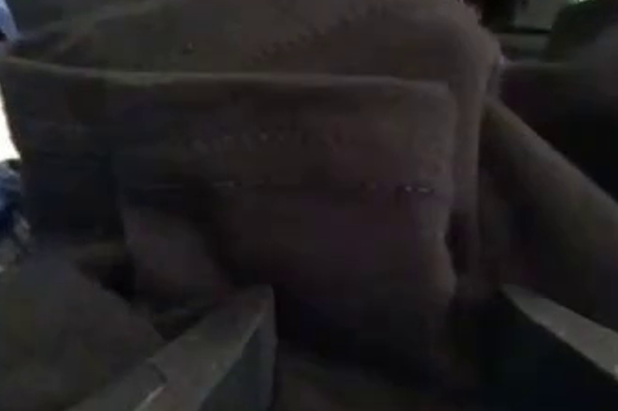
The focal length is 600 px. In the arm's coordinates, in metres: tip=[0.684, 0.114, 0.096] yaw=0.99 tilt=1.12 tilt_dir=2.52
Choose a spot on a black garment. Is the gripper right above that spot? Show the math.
Black garment: at (292, 163)
Where the gripper would land: (386, 319)
Offset right in the picture ≈ -0.019 m
Offset up in the picture ≈ 0.016 m
Picture right, in the arm's axes = (cos(yaw), sin(yaw)) = (cos(0.99), sin(0.99)) = (0.549, 0.836)
Picture up, in the arm's axes = (-sin(yaw), cos(yaw)) = (-0.836, 0.549)
Move = offset right × picture right + offset up × picture up = -0.019 × (0.549, 0.836) + 0.016 × (-0.836, 0.549) = (-0.024, -0.007) m
Target = tip + move = (0.684, 0.114) + (-0.024, -0.007) = (0.660, 0.107) m
Distance to move = √((-0.024)² + (-0.007)²) = 0.025 m
Lined up (within 0.02 m)? 0.025 ≥ 0.02, so no
